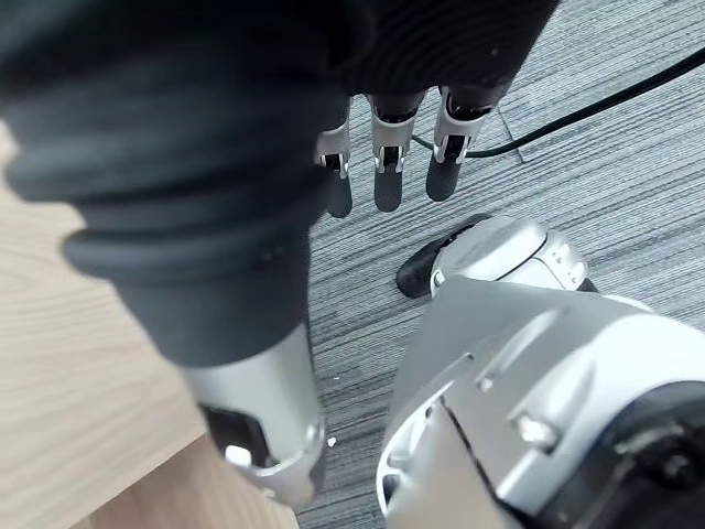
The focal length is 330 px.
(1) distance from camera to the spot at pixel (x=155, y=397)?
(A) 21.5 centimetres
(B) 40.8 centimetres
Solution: (B) 40.8 centimetres
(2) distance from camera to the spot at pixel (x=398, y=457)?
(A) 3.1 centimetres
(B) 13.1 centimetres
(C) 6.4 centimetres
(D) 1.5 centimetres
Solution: (B) 13.1 centimetres
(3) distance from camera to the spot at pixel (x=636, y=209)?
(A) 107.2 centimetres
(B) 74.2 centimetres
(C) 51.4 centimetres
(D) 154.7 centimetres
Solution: (C) 51.4 centimetres
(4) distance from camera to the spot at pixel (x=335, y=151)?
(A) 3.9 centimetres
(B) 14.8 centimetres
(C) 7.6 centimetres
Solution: (B) 14.8 centimetres
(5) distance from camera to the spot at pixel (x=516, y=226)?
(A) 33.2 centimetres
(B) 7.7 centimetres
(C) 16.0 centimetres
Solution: (A) 33.2 centimetres
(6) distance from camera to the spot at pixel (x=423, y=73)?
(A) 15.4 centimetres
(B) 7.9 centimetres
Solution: (B) 7.9 centimetres
